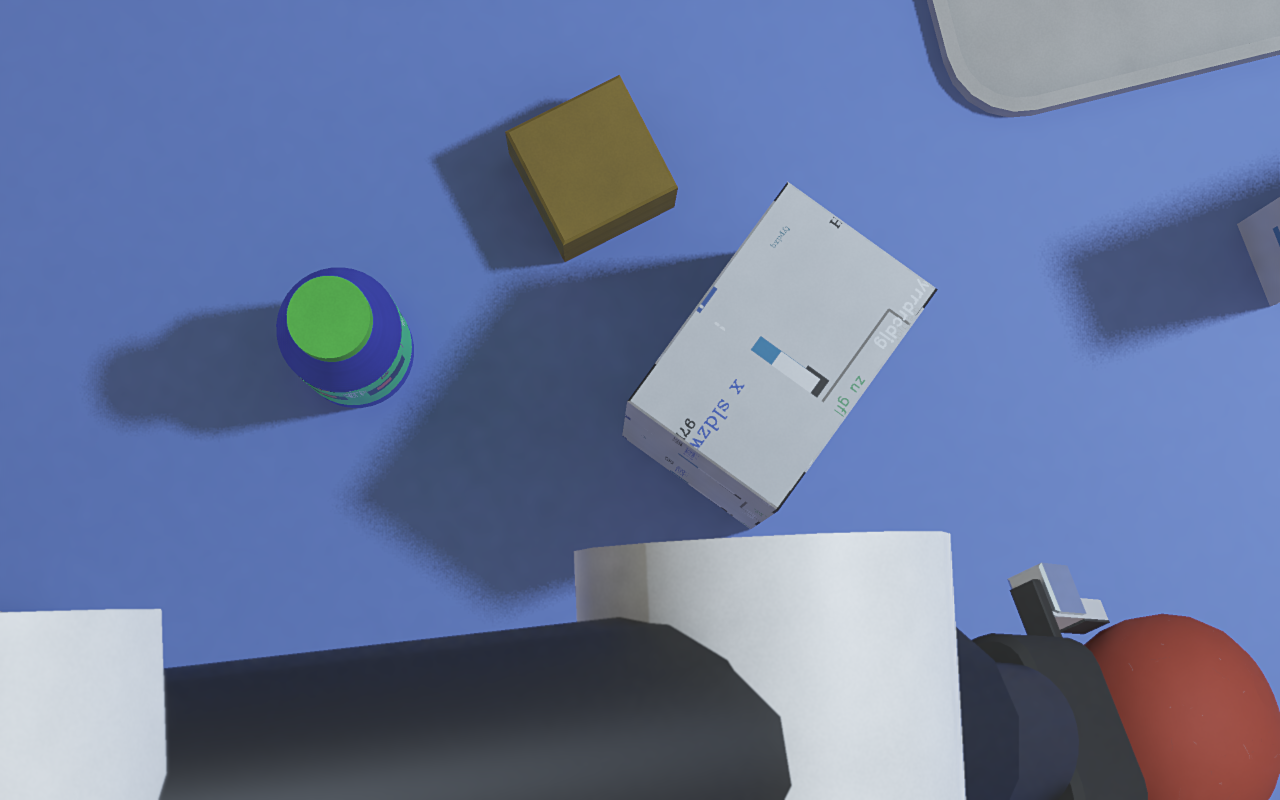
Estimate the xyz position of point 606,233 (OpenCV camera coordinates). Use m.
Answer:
(-0.013, -0.066, 1.048)

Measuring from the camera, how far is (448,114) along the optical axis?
1.075 meters

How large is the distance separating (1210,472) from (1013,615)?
3.91 inches

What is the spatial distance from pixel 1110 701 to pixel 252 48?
460 mm

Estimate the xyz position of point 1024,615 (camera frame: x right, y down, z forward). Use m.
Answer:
(0.124, 0.070, 0.853)

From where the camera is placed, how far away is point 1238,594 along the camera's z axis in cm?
106.3

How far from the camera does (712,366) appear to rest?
2.969 ft

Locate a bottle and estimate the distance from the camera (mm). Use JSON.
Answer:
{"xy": [345, 337], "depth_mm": 949}

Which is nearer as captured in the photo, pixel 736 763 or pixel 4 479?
pixel 736 763

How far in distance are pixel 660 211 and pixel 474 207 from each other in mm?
76

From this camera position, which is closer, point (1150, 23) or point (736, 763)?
point (736, 763)

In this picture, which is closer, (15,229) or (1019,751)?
(1019,751)

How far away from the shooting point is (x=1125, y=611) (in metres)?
1.062

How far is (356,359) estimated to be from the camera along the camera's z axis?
968mm

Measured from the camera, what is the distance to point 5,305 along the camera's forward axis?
3.494ft

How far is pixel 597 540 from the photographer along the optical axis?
1.061 metres

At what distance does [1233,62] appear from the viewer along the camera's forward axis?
3.519 feet

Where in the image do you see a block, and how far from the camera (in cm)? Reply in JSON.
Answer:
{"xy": [592, 168], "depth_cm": 102.3}

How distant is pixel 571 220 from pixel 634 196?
0.086ft
